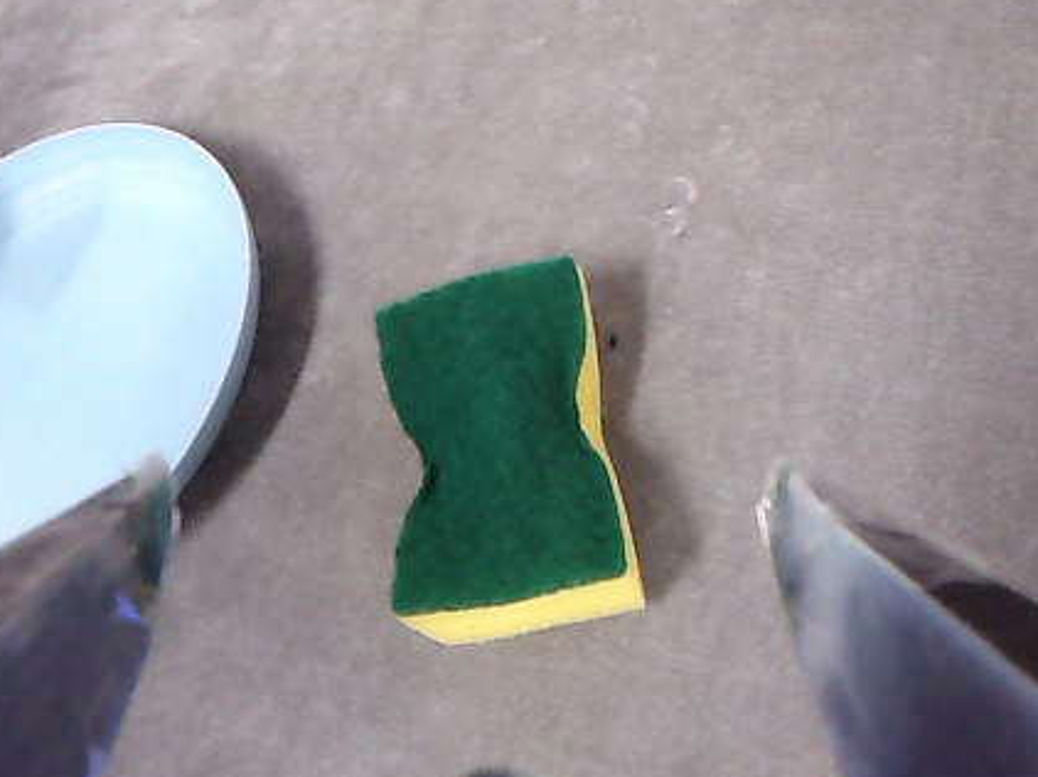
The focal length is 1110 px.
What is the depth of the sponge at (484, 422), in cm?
31.7
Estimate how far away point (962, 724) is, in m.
0.09
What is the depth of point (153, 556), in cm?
12.1
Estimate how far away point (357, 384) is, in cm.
37.8
